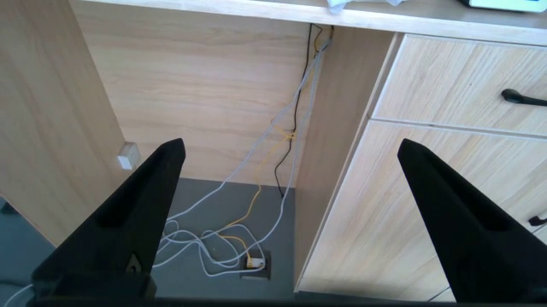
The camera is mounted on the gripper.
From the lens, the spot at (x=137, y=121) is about 110.2cm away.
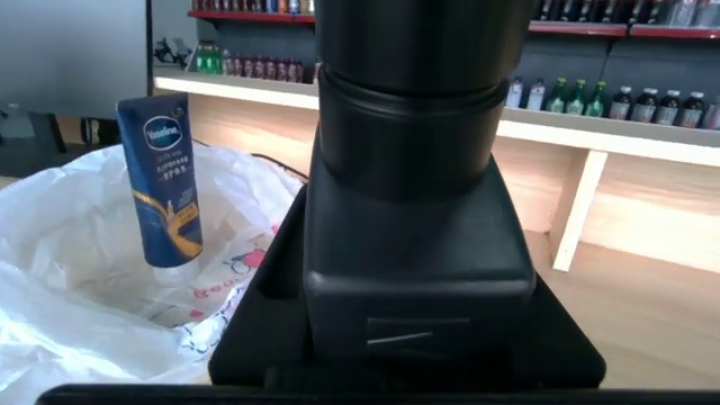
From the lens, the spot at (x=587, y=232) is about 51.6cm away.
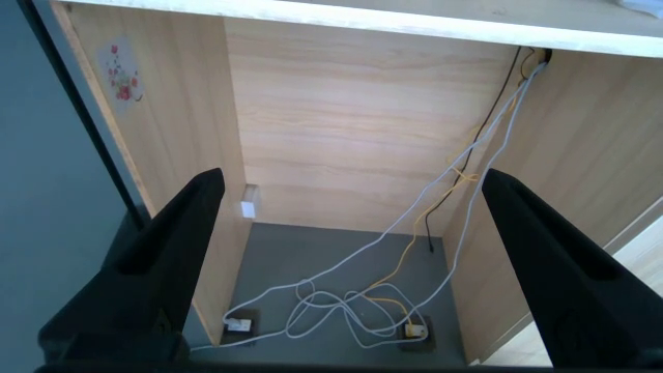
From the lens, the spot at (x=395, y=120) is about 96.5cm away.
